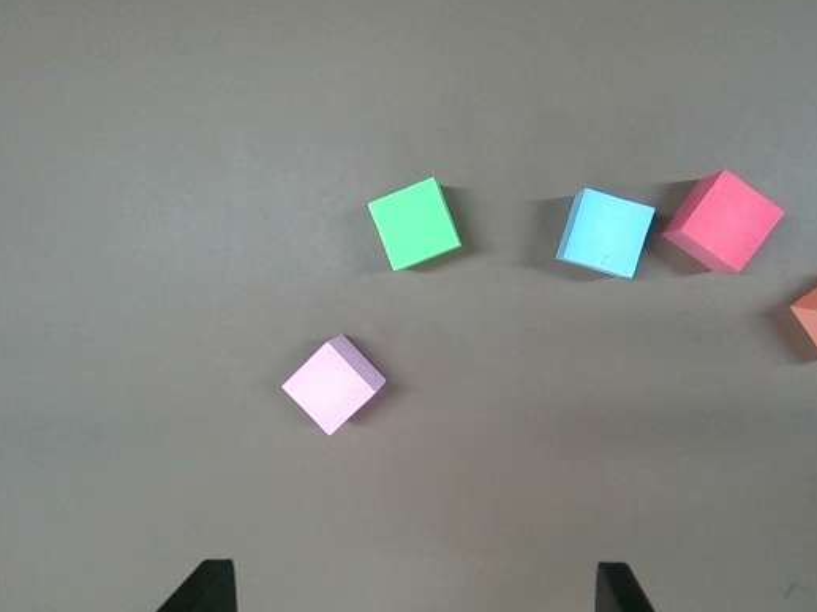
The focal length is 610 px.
1. A cursor meant for the green block near (411,217) was placed on the pink cube near (724,220) by mistake. Which direction, as seen in this photo, corrects it: right or left?
left
2. If image x increased to the left instead, would the x of the green block near (411,217) minus the x of the pink cube near (724,220) be positive or negative?
positive
